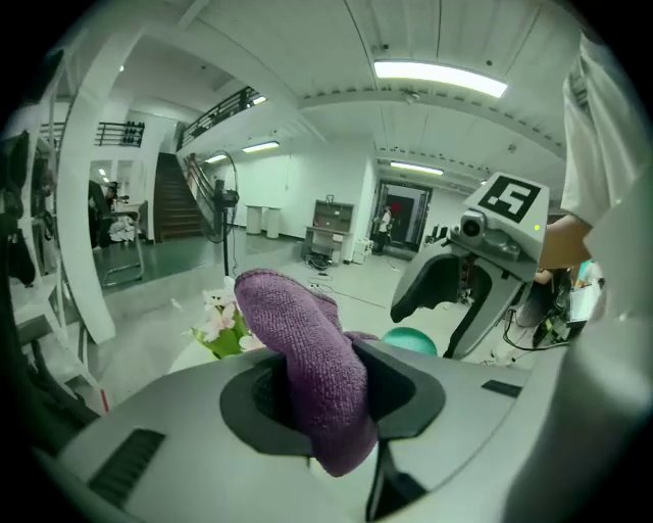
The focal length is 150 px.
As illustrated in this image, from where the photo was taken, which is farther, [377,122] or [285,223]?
[285,223]

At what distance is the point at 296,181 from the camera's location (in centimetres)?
347.9

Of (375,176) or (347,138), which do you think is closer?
(347,138)

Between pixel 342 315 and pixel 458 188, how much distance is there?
204.72 inches

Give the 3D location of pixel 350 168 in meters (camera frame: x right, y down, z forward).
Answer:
(0.455, -2.070, 3.025)

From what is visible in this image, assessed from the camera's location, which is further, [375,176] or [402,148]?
[375,176]

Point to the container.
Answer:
(410, 340)

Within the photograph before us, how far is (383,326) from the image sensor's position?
158.5 centimetres

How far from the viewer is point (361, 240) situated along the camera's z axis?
3655 millimetres

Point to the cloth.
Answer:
(307, 348)

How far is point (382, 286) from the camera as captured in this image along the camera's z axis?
8.593 ft

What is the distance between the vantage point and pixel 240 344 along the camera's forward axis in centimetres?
18.2

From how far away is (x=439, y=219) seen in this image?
4.301 meters

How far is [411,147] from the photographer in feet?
9.045

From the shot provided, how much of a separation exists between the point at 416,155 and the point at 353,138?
1615 millimetres

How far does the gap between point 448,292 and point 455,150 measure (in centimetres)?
395.5

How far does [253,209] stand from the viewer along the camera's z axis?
3.645 m

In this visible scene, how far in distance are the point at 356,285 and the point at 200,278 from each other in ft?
7.292

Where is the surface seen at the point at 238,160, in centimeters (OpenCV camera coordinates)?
(-284.3, -320.1, 388.8)
